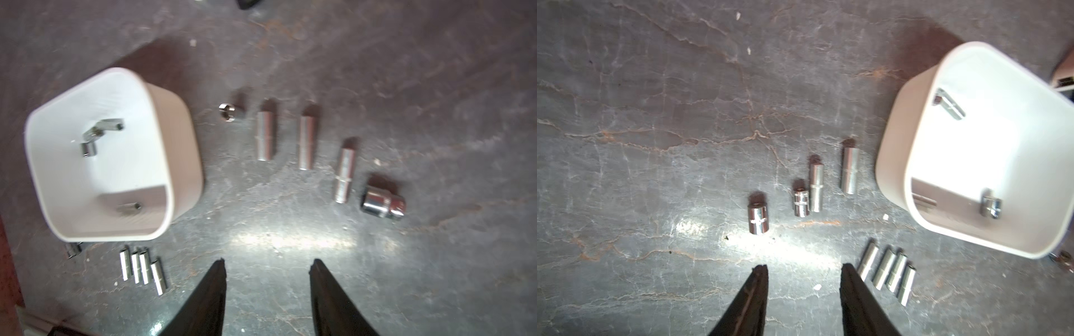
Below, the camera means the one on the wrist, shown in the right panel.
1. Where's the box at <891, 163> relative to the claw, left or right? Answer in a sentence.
To bring the tool in line with the box at <891, 163>, nudge it right.
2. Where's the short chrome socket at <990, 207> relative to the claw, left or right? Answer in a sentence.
To bring the tool in line with the short chrome socket at <990, 207>, nudge it right.
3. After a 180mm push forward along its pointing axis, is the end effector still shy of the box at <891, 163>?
no
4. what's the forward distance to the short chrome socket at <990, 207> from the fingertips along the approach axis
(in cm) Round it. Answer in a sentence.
The short chrome socket at <990, 207> lies ahead of the gripper tips, along the gripper axis, by 15cm.
